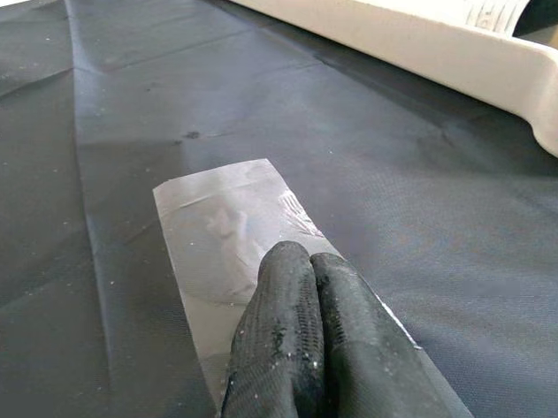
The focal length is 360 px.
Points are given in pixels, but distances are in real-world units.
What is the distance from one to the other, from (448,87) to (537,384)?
189mm

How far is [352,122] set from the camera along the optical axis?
0.750ft

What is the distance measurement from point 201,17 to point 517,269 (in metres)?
0.386

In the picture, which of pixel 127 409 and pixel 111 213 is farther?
pixel 111 213

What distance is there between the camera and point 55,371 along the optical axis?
0.133 metres

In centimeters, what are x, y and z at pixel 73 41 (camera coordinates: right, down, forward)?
(-21.8, -17.9, 38.5)

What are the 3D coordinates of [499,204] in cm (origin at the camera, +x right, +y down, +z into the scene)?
(10.3, -0.2, 16.6)

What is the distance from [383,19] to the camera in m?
0.245

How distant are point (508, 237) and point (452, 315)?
51mm

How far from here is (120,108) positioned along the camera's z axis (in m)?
0.273

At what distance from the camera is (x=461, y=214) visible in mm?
165

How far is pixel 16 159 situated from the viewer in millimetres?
241

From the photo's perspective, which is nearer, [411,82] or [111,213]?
[111,213]

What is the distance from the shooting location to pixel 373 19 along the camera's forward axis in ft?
0.828

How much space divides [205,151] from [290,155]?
2.03 inches

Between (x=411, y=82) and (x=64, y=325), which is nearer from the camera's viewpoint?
(x=64, y=325)

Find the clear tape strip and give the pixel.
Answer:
(236, 224)

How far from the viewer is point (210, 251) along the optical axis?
140 mm
